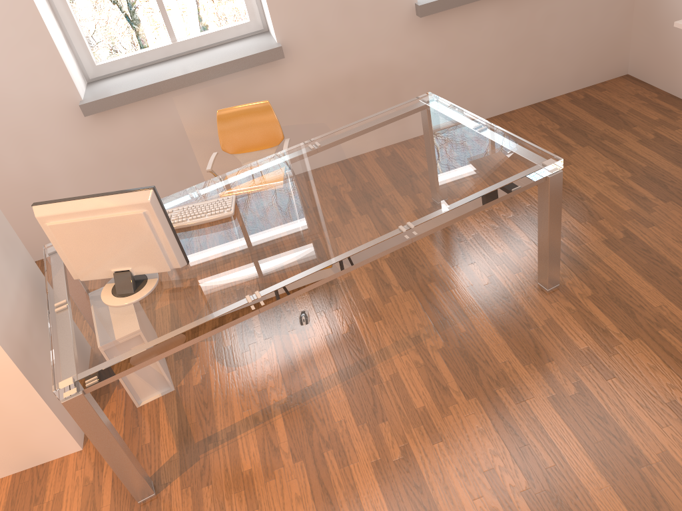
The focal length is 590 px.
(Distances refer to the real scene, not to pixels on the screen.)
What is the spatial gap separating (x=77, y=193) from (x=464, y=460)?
124 inches

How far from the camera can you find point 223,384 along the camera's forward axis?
9.72ft

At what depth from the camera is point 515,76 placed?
449 centimetres

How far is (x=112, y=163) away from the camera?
4.05 metres

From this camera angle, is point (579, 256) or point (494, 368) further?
point (579, 256)

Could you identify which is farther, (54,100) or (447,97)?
(447,97)

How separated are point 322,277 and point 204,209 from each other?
812 millimetres

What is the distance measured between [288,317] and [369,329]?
48cm

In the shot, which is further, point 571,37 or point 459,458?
point 571,37

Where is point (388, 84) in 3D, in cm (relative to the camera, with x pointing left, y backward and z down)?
(-34, -426, -123)

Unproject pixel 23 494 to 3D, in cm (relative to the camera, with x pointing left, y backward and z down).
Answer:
(144, -268, 108)

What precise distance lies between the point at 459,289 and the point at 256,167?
1255mm

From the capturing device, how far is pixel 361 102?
4279 mm

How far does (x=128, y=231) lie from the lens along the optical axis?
2.29 metres

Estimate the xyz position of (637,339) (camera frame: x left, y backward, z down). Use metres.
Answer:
(-1.34, -2.67, 0.38)

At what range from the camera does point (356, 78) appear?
4171 mm

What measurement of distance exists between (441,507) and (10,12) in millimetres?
3484

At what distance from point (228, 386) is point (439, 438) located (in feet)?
3.56

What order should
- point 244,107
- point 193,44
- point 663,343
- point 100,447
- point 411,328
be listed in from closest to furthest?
point 100,447
point 663,343
point 411,328
point 244,107
point 193,44

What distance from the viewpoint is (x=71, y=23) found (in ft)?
12.5

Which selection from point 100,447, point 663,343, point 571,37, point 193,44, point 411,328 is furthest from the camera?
point 571,37

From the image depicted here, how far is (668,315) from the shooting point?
2740 mm

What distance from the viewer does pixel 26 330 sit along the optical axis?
265 centimetres
